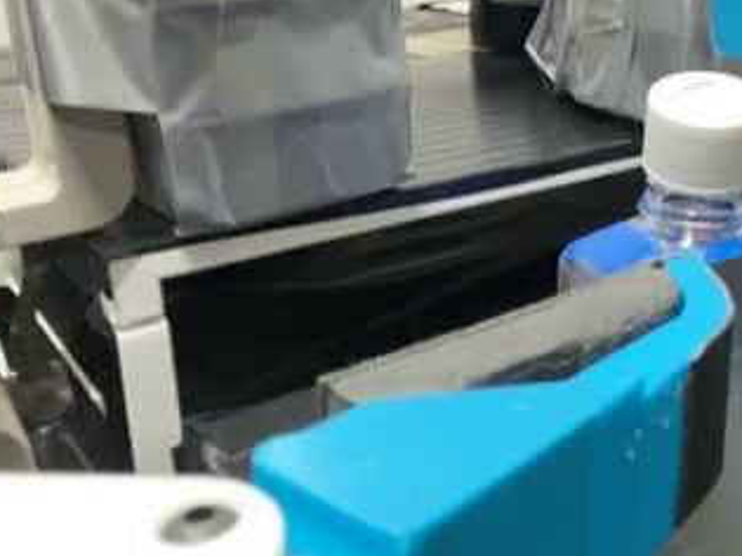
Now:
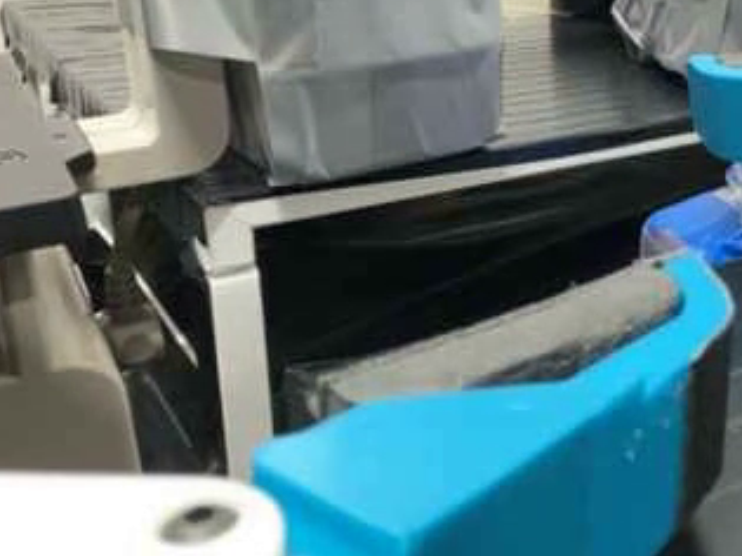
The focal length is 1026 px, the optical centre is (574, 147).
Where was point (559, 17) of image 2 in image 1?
[479, 53]
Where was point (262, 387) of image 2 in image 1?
[174, 440]
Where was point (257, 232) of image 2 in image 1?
[165, 283]
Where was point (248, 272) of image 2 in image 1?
[157, 323]
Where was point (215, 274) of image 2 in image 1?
[122, 327]
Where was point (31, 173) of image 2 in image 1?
out of view
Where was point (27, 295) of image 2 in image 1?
out of view
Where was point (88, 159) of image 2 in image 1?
out of view
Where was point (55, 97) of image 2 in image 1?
out of view
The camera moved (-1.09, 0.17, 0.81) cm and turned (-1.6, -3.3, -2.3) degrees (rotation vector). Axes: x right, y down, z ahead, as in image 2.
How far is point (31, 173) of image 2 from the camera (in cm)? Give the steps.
Same point in image 1: out of view, so can't triangulate
Estimated depth ≈ 25.3 cm
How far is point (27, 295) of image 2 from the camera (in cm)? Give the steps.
Same point in image 1: out of view, so can't triangulate
Estimated depth ≈ 27.5 cm
